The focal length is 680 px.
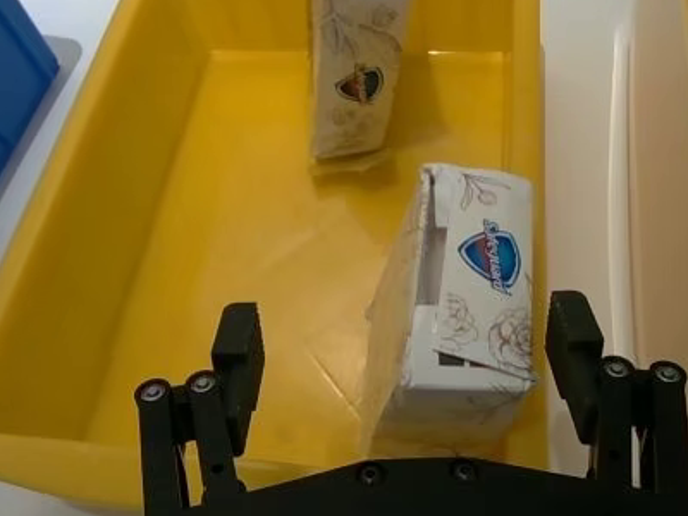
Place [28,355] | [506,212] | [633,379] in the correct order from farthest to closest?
[28,355] > [506,212] > [633,379]

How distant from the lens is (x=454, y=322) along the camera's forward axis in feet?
0.512

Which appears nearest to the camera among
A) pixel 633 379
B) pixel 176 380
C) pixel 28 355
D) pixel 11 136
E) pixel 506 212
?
pixel 633 379

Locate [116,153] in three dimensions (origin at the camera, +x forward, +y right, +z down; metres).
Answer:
(0.275, -0.092, -0.042)

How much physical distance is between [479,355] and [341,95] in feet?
0.485

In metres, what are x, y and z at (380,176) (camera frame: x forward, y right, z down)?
(0.308, 0.017, -0.038)

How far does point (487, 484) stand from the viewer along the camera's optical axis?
0.117m

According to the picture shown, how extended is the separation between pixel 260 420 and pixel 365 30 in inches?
5.97

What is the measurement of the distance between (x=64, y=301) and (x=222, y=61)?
158mm

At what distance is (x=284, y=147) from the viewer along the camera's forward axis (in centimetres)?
32.1

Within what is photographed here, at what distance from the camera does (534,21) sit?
0.831 ft

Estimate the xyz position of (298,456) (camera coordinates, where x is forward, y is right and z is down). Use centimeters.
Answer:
(25.7, -1.7, 7.3)

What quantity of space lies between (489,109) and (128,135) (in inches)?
6.48

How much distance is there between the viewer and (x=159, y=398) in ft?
0.499

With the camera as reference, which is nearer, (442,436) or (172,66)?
(442,436)

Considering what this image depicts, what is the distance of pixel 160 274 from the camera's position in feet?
0.976

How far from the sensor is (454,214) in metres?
0.169

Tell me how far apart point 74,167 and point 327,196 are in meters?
0.107

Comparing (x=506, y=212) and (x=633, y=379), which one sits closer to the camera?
(x=633, y=379)

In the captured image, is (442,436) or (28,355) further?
(28,355)

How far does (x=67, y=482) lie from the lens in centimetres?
19.4

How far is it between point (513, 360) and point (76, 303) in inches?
6.77

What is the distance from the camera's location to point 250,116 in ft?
1.086
